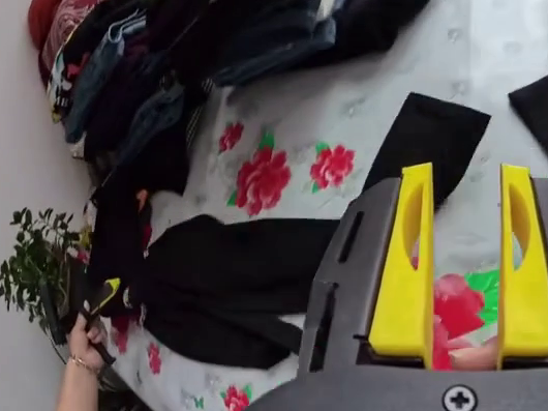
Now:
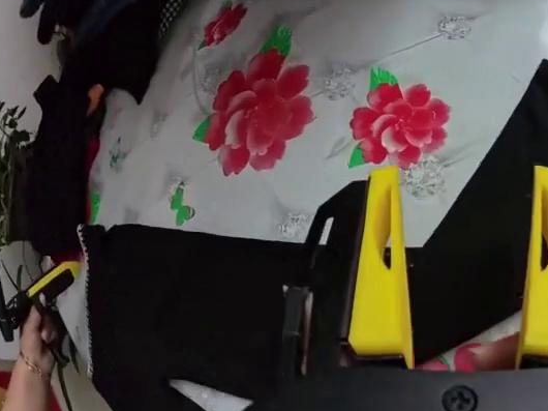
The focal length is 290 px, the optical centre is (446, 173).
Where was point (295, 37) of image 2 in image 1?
[275, 136]
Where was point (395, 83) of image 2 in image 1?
[328, 147]
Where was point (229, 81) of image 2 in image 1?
[243, 168]
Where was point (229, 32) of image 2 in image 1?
[236, 141]
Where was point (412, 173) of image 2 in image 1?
[340, 187]
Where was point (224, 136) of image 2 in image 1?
[246, 198]
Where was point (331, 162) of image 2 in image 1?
[303, 195]
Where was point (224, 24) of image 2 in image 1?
[231, 136]
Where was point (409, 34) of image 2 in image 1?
[332, 120]
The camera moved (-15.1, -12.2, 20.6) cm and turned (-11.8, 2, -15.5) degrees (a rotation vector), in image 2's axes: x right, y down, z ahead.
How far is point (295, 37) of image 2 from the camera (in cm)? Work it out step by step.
Same point in image 1: (275, 136)
Lens distortion: too large to triangulate
Estimated depth ~ 30.4 cm
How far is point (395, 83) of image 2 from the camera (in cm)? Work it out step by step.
Same point in image 1: (328, 147)
Lens distortion: too large to triangulate
Estimated depth ~ 27.2 cm
